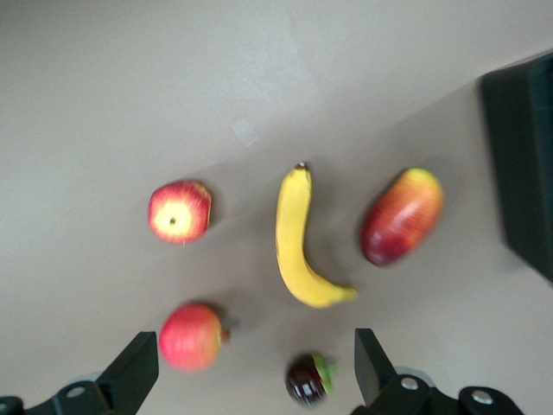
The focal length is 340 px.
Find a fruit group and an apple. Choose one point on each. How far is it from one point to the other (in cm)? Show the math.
Fruit group: at (193, 335), depth ~ 39.6 cm
Apple: at (179, 207), depth ~ 34.7 cm
Difference in the image plane ~ 15.0 cm
Depth difference = 39.6 - 34.7 = 4.9 cm
Straight-line distance = sqrt(difference in the image plane**2 + depth difference**2) = sqrt(15.0**2 + 4.9**2) = 15.8 cm
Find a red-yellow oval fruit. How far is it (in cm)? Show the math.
Pixel: (403, 213)
Opposite edges: (365, 256), (437, 180)
Size in the image = sqrt((437 - 365)**2 + (256 - 180)**2) = 105 px
True size ~ 11.5 cm
Depth = focal length * true size / size in the image = 340 * 11.5 / 105 = 37.2 cm
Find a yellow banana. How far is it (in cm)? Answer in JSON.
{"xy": [315, 291], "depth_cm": 41.5}
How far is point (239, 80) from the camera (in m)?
0.37
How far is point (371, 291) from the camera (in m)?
0.45
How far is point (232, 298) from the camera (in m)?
0.45
